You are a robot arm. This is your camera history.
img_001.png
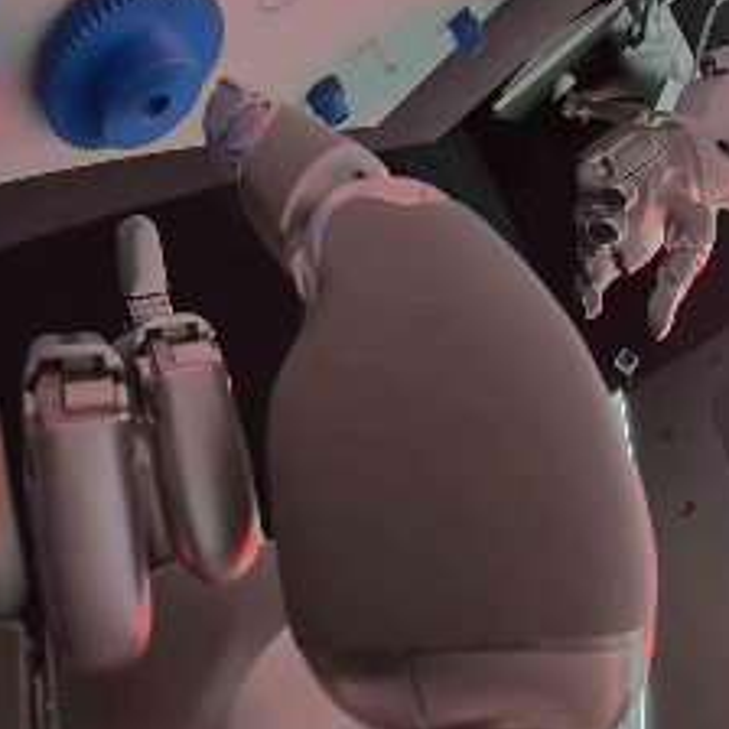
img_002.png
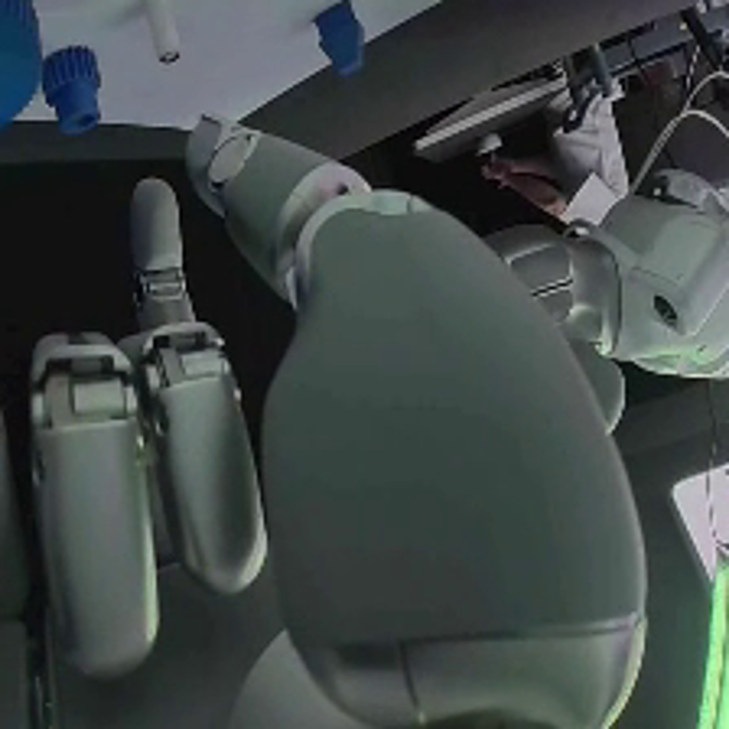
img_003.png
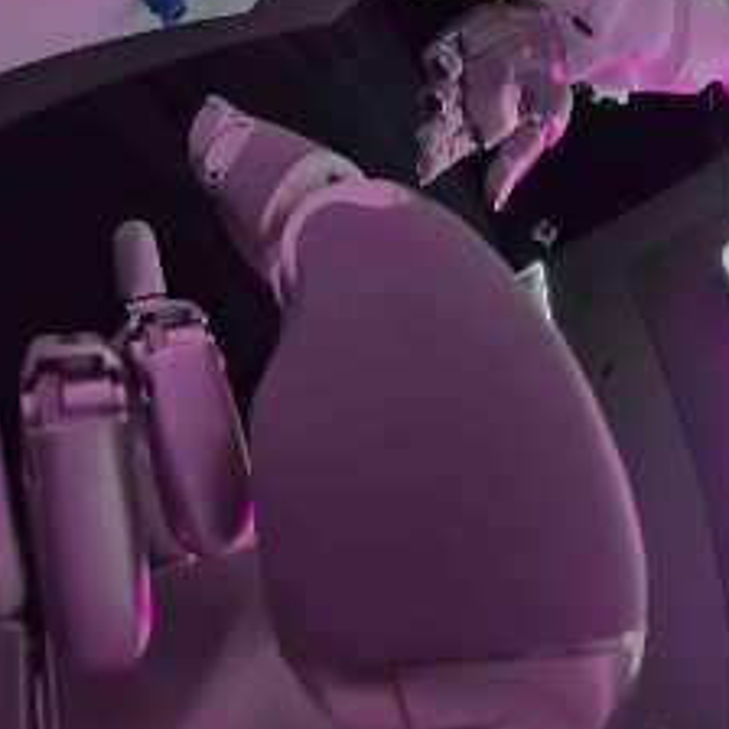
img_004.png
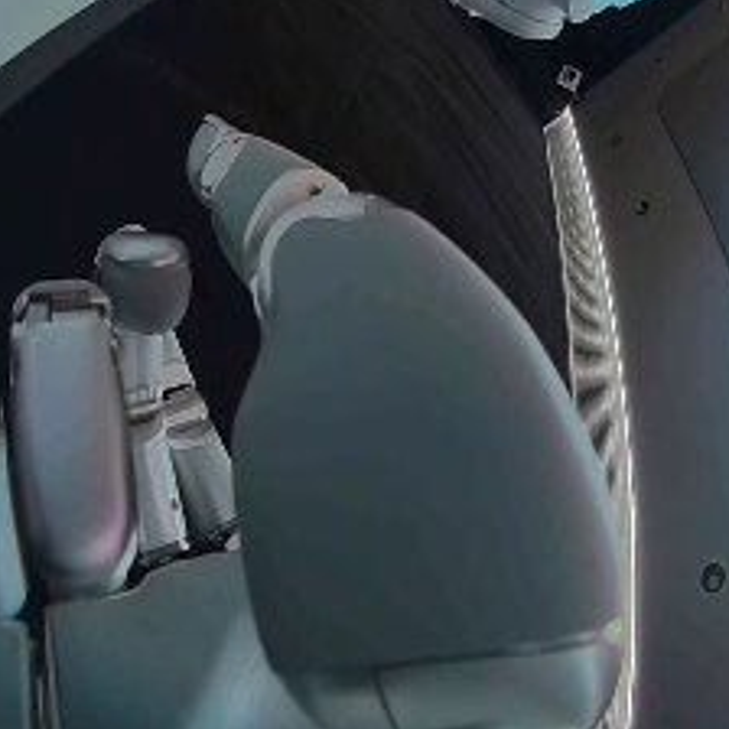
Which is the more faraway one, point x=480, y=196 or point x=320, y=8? Point x=480, y=196.
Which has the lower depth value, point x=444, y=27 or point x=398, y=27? Point x=398, y=27.
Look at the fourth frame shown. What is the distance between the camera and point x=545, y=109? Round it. About 255 cm.
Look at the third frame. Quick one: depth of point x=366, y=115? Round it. About 161 cm.
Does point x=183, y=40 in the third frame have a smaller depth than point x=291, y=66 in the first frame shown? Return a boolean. False
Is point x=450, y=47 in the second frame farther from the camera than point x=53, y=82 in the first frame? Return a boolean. True
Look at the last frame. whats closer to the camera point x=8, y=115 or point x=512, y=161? Point x=8, y=115.
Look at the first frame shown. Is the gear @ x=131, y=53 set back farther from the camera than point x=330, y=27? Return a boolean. False
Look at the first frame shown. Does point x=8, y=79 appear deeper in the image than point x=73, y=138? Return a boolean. False
